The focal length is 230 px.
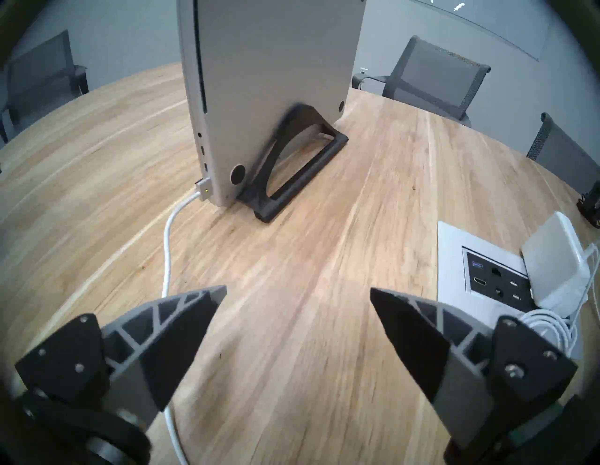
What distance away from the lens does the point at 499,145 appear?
52.5 cm

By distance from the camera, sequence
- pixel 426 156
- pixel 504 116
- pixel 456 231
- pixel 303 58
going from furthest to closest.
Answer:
pixel 504 116 → pixel 426 156 → pixel 456 231 → pixel 303 58

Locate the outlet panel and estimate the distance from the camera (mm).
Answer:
[451,256], 227 mm

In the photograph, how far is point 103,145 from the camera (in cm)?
28.4

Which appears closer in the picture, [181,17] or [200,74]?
[181,17]

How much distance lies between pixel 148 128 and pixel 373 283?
0.385 meters

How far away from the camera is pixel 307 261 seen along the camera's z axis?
0.661 ft

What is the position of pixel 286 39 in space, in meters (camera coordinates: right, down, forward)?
(-0.009, -0.162, 0.177)

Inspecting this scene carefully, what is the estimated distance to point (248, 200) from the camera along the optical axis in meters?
0.222

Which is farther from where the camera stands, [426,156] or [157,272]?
[426,156]

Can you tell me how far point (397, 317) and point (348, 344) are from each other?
0.280ft

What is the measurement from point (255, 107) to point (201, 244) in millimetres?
128

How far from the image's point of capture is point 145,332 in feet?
0.226

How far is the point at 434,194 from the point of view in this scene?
0.302m

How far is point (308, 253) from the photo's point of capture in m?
0.207

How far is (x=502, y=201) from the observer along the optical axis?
12.78 inches

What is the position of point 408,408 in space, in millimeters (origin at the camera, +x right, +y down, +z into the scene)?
(76, 122, 131)

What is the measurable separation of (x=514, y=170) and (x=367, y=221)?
465 mm
